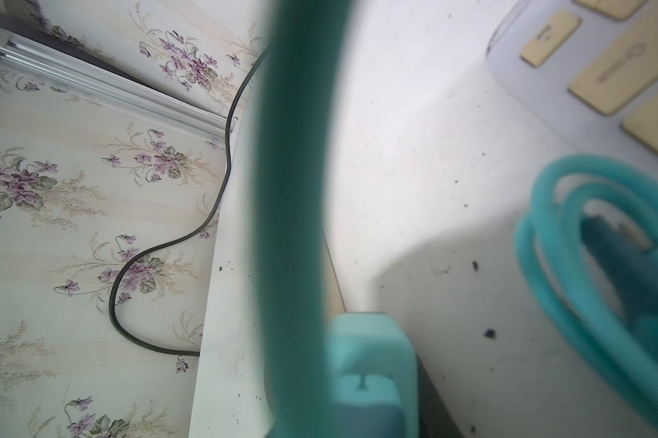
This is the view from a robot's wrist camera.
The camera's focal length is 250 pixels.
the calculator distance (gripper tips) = 12 centimetres.
